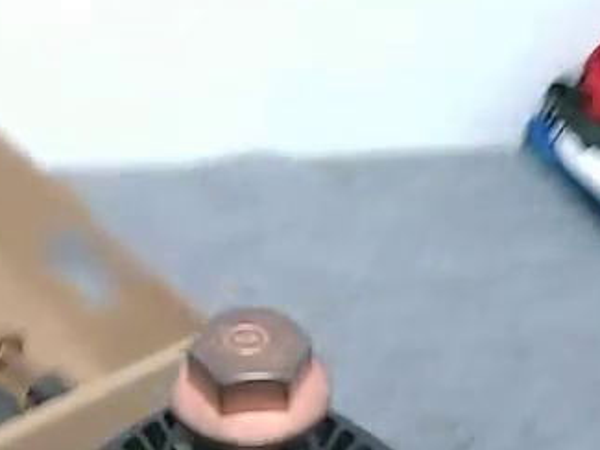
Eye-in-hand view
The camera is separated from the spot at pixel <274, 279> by 0.479 m.
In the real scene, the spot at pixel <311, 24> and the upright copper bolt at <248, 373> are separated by 0.455 m, point to point.
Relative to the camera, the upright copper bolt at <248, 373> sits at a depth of 0.113 m.
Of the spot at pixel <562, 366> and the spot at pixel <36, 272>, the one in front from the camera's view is the spot at pixel <36, 272>.
